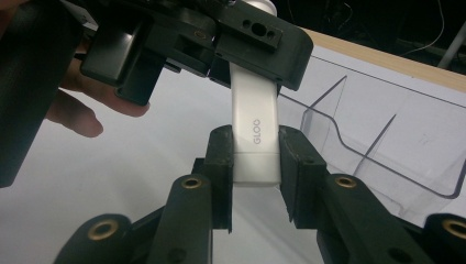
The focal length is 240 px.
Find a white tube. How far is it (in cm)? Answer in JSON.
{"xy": [253, 136], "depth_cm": 9.1}
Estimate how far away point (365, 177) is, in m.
0.143
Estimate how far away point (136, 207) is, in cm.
21.7
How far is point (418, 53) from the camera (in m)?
1.349
